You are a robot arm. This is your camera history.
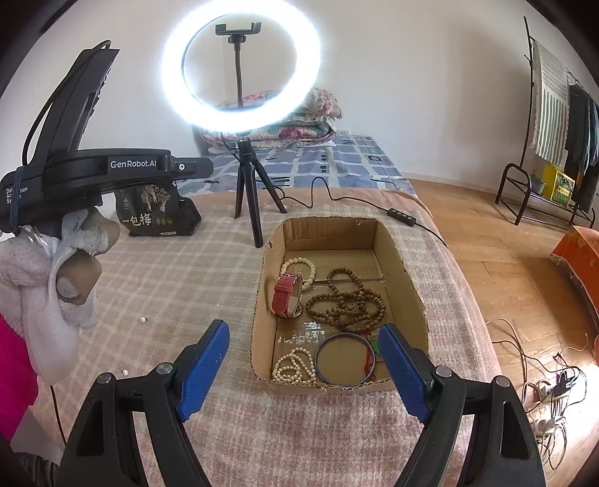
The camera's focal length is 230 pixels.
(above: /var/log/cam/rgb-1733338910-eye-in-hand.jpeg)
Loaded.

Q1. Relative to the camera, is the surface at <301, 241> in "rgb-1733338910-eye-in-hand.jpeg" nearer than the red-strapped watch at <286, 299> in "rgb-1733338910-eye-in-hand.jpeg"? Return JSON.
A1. {"answer": false}

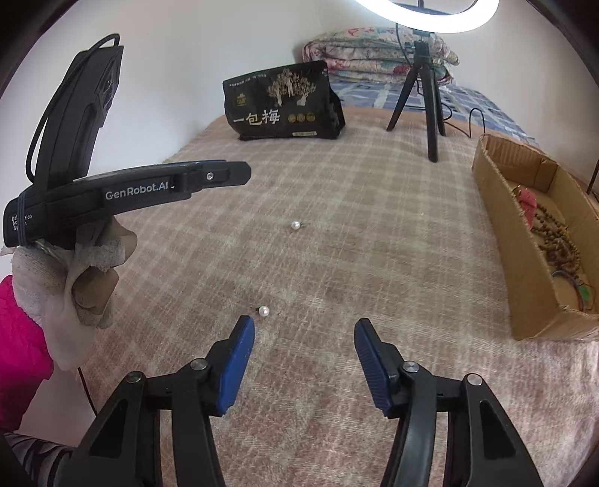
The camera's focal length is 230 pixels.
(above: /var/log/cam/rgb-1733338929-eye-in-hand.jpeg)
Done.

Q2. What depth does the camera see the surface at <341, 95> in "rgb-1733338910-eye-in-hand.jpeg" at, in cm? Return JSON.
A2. {"answer_cm": 126.4}

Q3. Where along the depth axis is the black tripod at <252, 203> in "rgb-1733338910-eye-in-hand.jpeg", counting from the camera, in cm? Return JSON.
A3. {"answer_cm": 41.9}

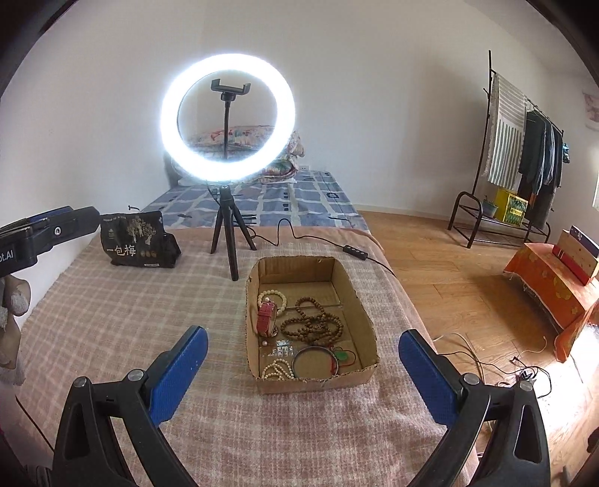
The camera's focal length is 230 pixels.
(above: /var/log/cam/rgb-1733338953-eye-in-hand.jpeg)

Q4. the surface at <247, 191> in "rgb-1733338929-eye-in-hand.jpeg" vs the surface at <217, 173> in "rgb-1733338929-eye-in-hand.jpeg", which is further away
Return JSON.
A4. {"answer": "surface at <247, 191> in \"rgb-1733338929-eye-in-hand.jpeg\""}

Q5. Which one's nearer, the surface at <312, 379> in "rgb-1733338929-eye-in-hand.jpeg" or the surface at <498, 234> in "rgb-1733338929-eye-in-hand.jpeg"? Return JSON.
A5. {"answer": "surface at <312, 379> in \"rgb-1733338929-eye-in-hand.jpeg\""}

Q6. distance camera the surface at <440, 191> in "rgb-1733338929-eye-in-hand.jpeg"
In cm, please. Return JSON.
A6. {"answer_cm": 23.4}

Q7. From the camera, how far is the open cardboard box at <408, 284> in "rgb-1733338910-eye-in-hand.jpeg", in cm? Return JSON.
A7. {"answer_cm": 25.6}

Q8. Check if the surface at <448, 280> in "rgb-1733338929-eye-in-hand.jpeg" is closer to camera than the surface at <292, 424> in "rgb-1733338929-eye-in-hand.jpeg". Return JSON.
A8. {"answer": false}

